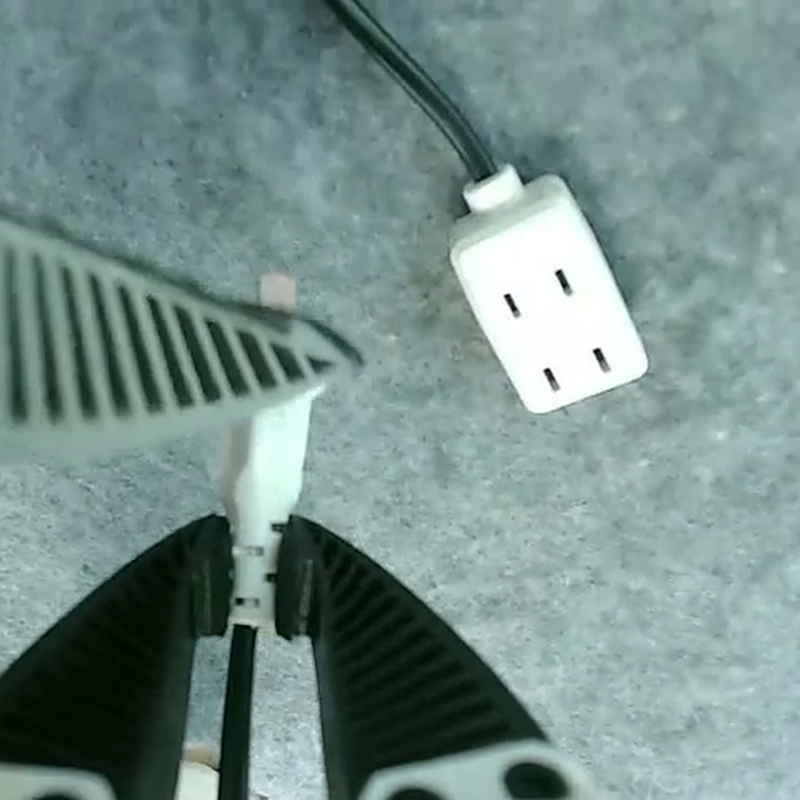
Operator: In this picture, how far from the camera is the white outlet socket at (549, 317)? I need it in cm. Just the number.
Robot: 16.9
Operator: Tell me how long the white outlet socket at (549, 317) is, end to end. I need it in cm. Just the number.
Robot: 5.5
